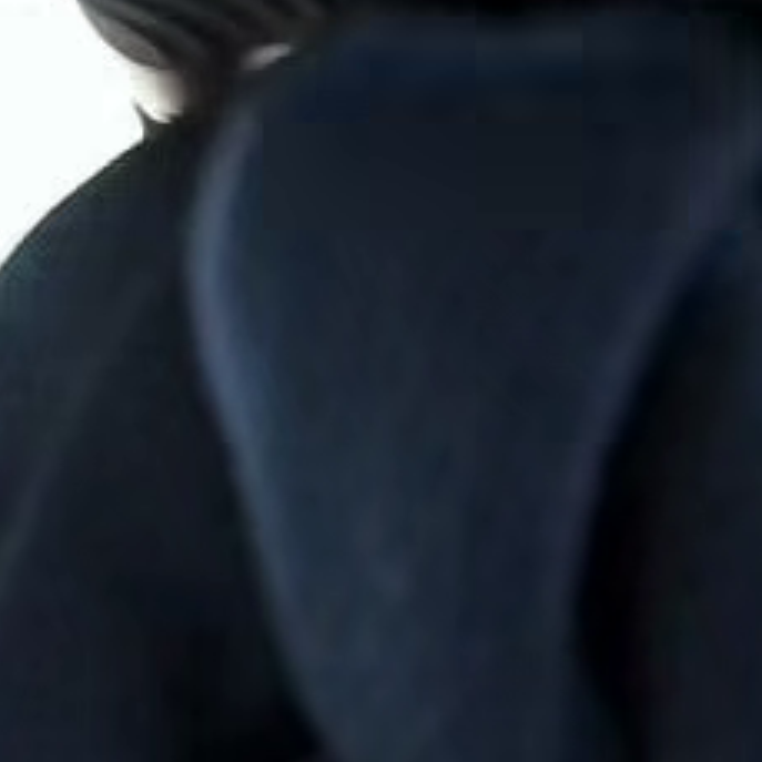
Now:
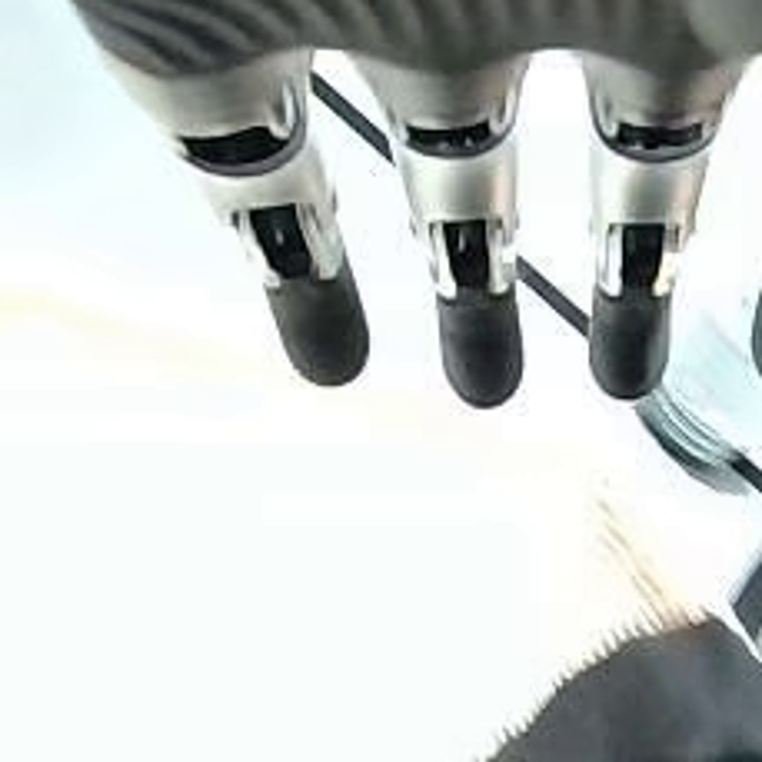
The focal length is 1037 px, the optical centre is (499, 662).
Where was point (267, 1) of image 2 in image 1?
on the gripper
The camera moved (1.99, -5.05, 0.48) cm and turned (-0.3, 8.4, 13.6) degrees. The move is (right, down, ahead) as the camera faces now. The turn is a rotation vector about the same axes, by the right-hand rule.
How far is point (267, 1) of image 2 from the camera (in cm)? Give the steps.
Same point in image 1: it moves with the camera, so can't triangulate
Estimated depth ≈ 6.5 cm
